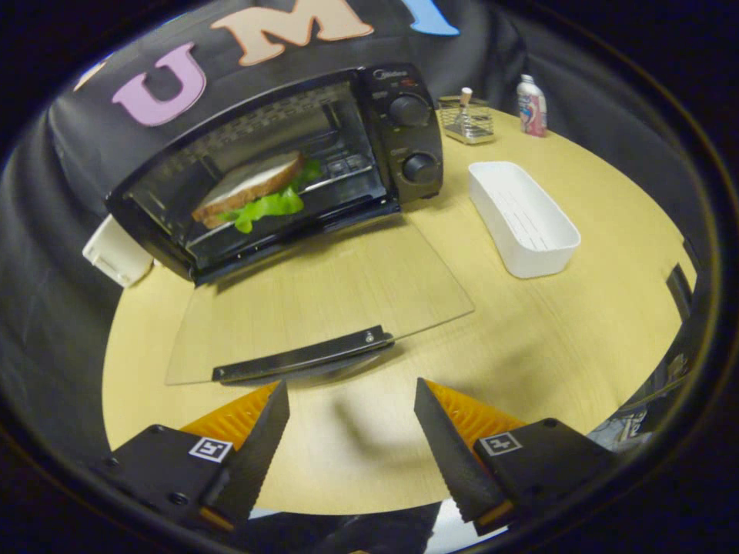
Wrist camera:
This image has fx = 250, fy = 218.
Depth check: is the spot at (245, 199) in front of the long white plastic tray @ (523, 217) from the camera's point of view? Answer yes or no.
Yes
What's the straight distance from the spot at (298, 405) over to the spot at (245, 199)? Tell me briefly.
Best guess: 20.8cm.
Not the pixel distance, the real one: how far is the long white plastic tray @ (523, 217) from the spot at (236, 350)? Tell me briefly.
I get 33.7cm.
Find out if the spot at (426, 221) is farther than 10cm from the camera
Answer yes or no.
Yes
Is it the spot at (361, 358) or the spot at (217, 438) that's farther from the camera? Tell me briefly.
Probably the spot at (361, 358).
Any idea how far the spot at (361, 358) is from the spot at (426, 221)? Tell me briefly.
Somewhere around 18.4cm.
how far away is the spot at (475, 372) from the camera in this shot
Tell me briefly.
Somewhere near 16.6cm.
